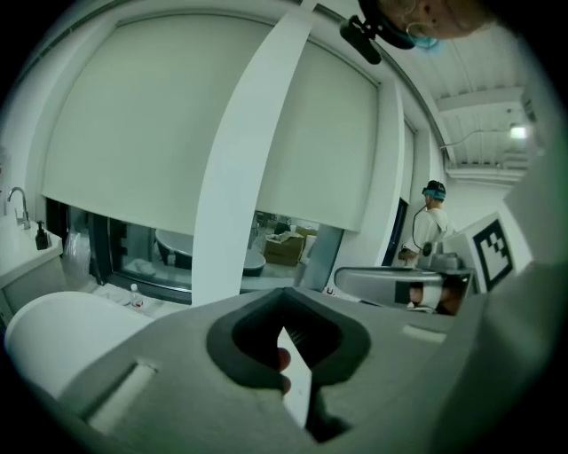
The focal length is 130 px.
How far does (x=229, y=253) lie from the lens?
0.49 meters

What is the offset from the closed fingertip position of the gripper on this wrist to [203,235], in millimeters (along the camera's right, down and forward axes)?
(-304, -20, 331)

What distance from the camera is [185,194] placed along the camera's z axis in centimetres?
50.7

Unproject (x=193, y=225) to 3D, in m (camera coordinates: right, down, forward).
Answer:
(-0.419, -0.002, 0.538)

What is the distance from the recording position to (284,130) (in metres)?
0.61

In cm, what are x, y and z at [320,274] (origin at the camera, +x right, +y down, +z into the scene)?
(34.2, 46.7, 122.8)

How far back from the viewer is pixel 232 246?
1.596 ft

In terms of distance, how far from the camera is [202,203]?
421 millimetres

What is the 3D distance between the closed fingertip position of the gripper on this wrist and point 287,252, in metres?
2.76

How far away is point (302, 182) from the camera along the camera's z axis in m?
0.70

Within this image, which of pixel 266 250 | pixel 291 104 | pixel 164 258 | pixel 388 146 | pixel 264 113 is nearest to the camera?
pixel 264 113

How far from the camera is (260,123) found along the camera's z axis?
0.43 meters

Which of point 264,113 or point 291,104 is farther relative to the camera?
point 291,104

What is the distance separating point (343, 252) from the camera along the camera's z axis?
1.07 meters

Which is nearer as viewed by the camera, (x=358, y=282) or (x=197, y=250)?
(x=358, y=282)

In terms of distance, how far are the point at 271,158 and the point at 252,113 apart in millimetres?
232

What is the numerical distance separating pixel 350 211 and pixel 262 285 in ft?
3.12

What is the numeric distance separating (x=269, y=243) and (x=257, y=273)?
1347mm

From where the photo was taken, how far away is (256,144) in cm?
44.4

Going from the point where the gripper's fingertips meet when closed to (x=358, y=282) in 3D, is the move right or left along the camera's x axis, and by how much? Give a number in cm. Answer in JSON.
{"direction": "right", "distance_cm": 6.4}

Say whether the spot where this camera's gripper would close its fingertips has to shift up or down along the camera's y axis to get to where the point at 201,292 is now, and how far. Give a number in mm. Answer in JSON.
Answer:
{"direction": "down", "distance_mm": 221}

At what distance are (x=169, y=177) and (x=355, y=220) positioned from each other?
1121mm

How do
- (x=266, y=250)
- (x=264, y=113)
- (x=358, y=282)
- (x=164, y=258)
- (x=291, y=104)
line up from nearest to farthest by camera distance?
(x=358, y=282)
(x=264, y=113)
(x=291, y=104)
(x=164, y=258)
(x=266, y=250)

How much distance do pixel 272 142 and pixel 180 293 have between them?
3.581 ft

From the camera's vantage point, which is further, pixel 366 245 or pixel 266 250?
pixel 266 250

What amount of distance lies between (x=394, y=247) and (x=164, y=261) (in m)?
2.42

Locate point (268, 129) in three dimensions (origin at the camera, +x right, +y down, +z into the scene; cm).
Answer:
(-6.5, -37.4, 44.6)
